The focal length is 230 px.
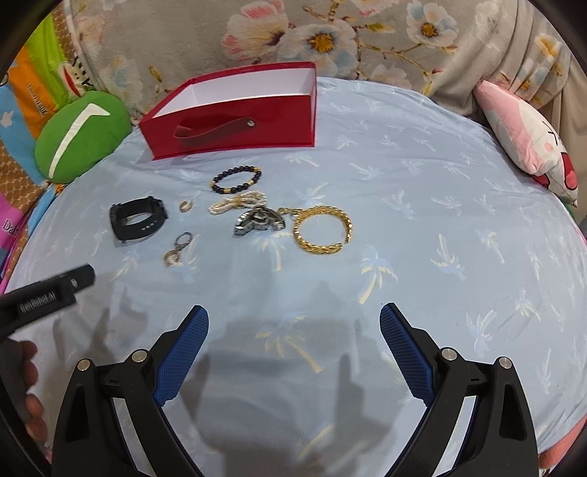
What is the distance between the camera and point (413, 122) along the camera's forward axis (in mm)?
423

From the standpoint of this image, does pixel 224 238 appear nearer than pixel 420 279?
No

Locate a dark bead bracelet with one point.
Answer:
(236, 180)

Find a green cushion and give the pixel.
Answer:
(80, 135)

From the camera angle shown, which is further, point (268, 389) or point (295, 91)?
point (295, 91)

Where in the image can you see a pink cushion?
(528, 139)

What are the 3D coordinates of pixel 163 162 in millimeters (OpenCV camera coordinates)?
(-249, -159, 360)

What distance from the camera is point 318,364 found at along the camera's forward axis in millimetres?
148

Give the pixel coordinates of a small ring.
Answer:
(186, 205)

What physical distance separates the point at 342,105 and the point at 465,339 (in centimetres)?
51.2

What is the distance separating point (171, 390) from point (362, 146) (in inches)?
15.42

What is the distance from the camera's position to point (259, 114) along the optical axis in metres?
0.30

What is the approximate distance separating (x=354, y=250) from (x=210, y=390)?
0.17m

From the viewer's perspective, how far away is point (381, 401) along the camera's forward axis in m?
0.13

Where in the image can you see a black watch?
(137, 218)

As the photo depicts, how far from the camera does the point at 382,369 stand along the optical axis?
0.14 m

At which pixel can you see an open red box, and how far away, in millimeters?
[234, 124], 312 millimeters

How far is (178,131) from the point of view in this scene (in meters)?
0.31

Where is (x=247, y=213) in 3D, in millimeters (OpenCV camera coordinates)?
(-50, -34, 233)

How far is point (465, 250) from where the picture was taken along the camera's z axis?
0.662ft

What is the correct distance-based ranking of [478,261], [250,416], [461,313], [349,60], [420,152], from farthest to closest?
[349,60] > [420,152] > [478,261] > [461,313] > [250,416]

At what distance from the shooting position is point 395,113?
43.1cm

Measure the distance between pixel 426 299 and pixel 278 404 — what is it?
5.83 inches
